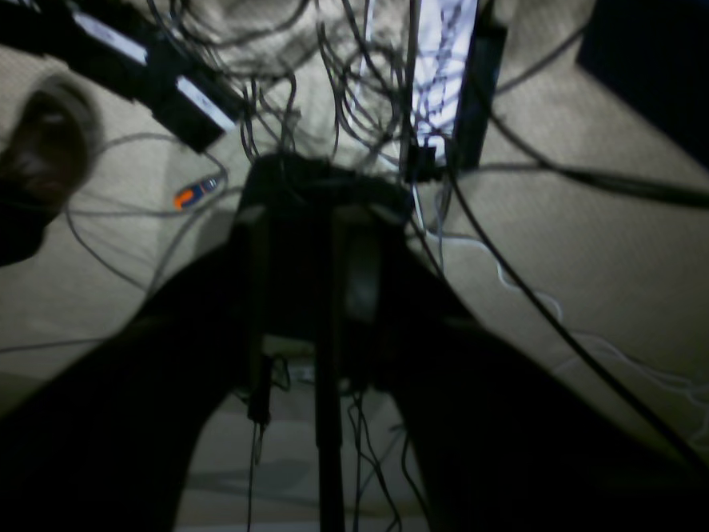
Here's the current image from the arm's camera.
Input: Determine whether pixel 146,129 is located at a distance greater than 30 cm from the camera. (Y/N)
Output: Y
Input: Which is the more distant of pixel 137,214 and pixel 116,124?
Output: pixel 137,214
Input: How far away does pixel 178,166 sit from the point where this was shot, in centimeters? Digits only.
Output: 40.6
Input: Range to pixel 138,130, in centimeters? Digits only.
Output: 38.2
